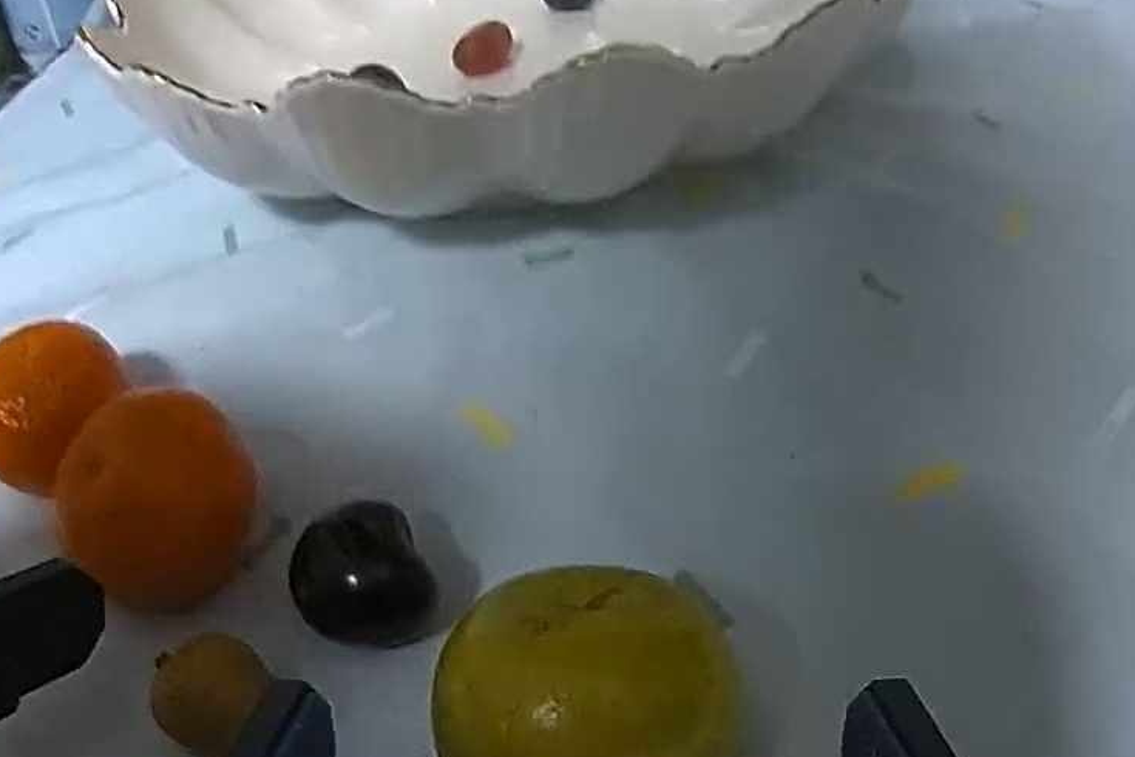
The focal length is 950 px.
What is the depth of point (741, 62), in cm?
21.1
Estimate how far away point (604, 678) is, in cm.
12.7
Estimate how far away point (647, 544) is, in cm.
19.1
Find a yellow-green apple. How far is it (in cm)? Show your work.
Location: (576, 686)
Endpoints: (431, 719), (746, 719)
Size in the image = 746 − 431 = 315 px
Real size ≈ 4.6 cm
Depth = focal length × real size / size in the image = 950 × 4.6 / 315 = 13.9 cm
